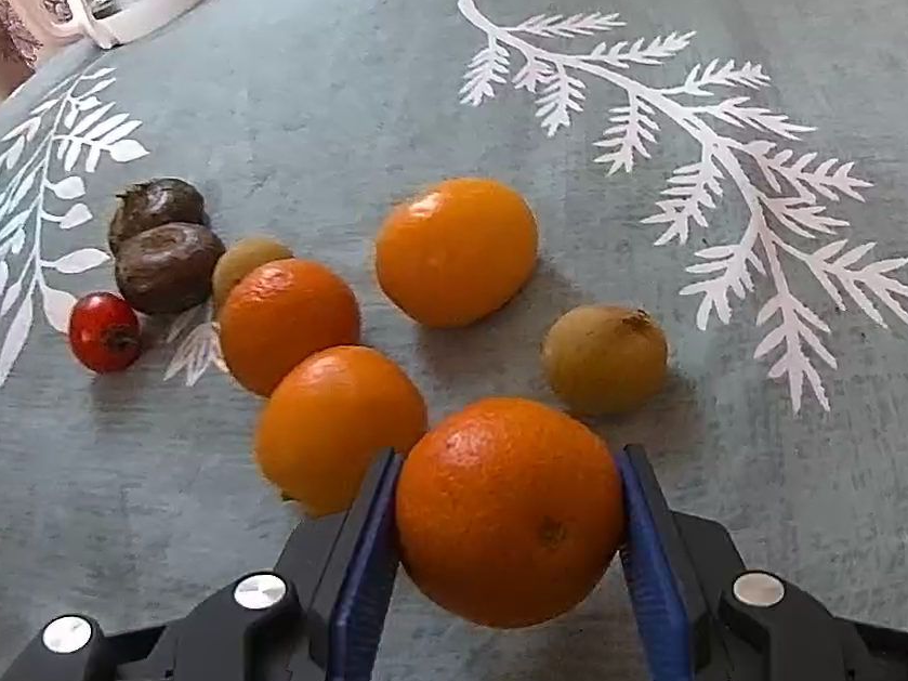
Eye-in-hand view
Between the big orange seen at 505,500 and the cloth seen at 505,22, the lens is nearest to the big orange.
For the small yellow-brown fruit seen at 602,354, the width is 3 centimeters.
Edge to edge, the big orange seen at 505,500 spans 4 centimeters.
